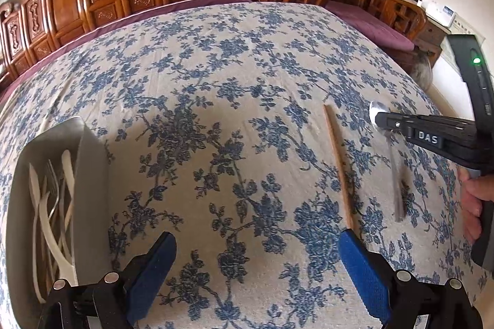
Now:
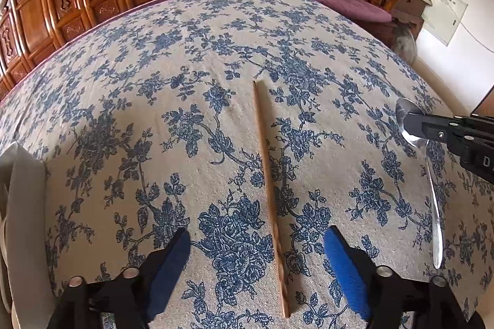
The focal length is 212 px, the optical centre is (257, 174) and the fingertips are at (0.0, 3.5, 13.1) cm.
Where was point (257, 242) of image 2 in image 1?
[337, 232]
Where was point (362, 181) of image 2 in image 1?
[402, 194]
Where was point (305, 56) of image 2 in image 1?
[357, 87]
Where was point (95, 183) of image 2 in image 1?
[181, 173]
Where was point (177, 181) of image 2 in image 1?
[272, 180]
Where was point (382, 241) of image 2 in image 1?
[414, 238]
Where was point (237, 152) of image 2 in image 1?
[319, 163]
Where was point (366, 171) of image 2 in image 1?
[404, 187]
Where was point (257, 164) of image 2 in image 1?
[334, 174]
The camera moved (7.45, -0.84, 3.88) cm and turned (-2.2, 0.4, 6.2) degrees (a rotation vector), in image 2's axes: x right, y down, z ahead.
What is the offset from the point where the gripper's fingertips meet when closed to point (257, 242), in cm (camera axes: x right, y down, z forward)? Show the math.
In image 1: (337, 232)
Lens distortion: too large to triangulate
Depth by eye ≈ 13.6 cm
Right of the camera = (x − centre x) × depth ÷ focal length = (257 − 257) × 13.6 ÷ 212 = 0.0 cm
Down from the camera = (y − centre y) × depth ÷ focal length = (242 − 174) × 13.6 ÷ 212 = 4.4 cm
From the fingertips = (right, down, depth) − fingertips = (0.0, 4.4, 13.6) − (0.0, 3.5, 13.1) = (0.0, 0.9, 0.5) cm
If I closed now, would that point be between the fingertips? maybe
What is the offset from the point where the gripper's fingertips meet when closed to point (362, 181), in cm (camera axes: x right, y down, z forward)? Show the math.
In image 1: (402, 194)
Lens distortion: too large to triangulate
Depth by eye ≈ 15.9 cm
Right of the camera ≈ 8.6 cm
Down from the camera ≈ 0.6 cm
From the fingertips = (right, down, depth) − fingertips = (8.6, 0.6, 15.9) − (0.0, 3.5, 13.1) = (8.6, -2.9, 2.8) cm
If I closed now, would that point be between the fingertips? no
